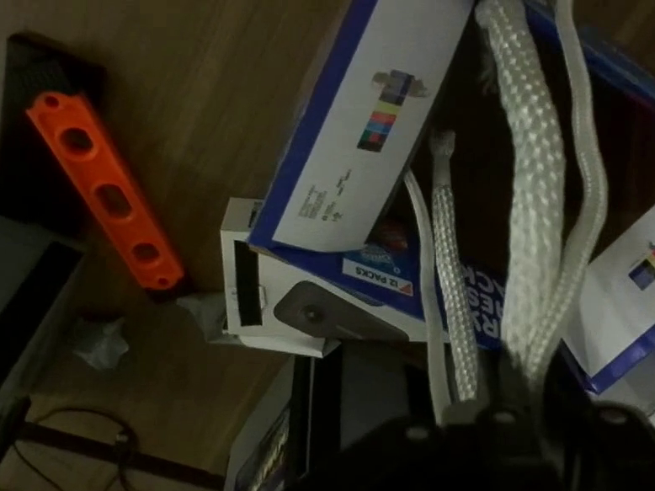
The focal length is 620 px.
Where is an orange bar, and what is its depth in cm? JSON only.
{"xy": [62, 116], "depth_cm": 46.7}
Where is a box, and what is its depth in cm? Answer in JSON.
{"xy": [347, 154], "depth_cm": 30.7}
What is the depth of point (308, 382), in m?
0.571
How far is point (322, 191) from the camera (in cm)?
31.5
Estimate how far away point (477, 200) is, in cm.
56.3
